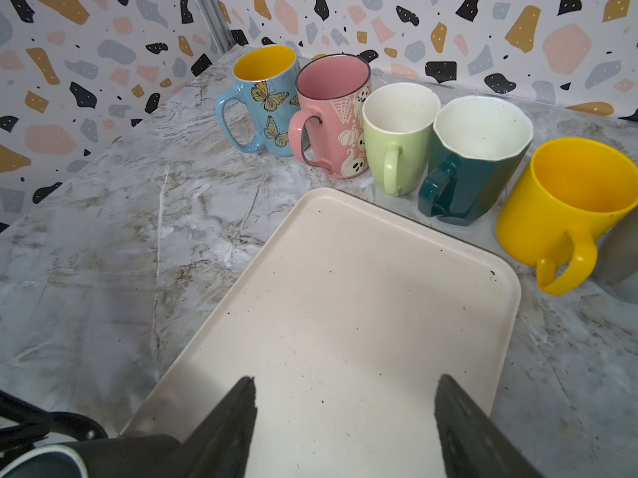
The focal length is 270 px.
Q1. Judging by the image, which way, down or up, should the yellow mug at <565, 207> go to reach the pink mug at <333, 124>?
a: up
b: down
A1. a: up

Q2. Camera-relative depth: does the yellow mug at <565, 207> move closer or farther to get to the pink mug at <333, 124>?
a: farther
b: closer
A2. a: farther

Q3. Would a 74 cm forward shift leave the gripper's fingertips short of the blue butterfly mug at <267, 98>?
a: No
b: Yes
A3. a: No

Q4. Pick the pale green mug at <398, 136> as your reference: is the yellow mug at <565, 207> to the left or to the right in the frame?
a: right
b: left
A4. a: right

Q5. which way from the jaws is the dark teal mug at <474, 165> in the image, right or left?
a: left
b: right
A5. b: right

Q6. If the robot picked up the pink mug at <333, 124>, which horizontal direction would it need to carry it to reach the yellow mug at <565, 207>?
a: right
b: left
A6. a: right

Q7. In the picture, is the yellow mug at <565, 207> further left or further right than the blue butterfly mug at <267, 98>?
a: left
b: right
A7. b: right

